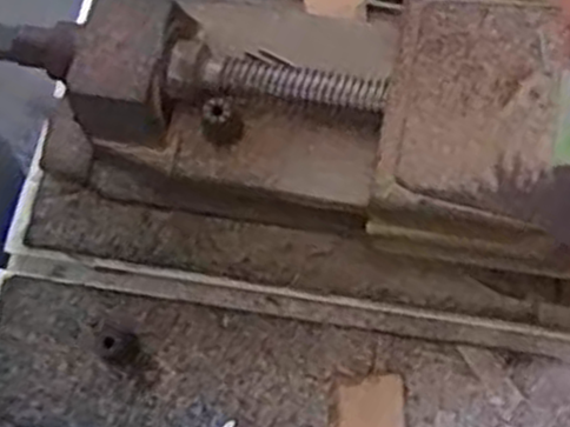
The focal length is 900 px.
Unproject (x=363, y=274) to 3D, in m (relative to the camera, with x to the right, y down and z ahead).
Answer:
(0.046, 0.036, 0.531)

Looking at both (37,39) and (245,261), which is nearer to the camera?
(37,39)

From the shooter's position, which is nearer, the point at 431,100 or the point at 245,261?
the point at 431,100

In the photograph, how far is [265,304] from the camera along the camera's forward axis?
1.800 ft

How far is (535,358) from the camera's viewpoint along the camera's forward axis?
512 mm

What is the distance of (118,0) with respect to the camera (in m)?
0.482

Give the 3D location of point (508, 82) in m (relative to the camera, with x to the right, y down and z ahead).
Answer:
(0.113, -0.066, 0.444)

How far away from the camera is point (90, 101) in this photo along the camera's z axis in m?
0.509

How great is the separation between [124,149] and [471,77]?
7.51 inches

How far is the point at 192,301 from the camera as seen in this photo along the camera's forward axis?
54.6 centimetres

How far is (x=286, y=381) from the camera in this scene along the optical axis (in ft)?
1.708

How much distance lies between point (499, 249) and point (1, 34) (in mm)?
283

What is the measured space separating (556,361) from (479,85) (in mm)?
174

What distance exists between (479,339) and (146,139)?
0.220 m

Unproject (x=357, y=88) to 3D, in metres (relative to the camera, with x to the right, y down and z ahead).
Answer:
(0.038, -0.065, 0.466)

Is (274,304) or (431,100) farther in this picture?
(274,304)

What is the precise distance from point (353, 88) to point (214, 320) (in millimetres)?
162

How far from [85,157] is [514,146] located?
257 millimetres

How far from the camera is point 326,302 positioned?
0.542 meters

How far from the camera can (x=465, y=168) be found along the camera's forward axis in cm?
43.5

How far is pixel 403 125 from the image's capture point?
447mm
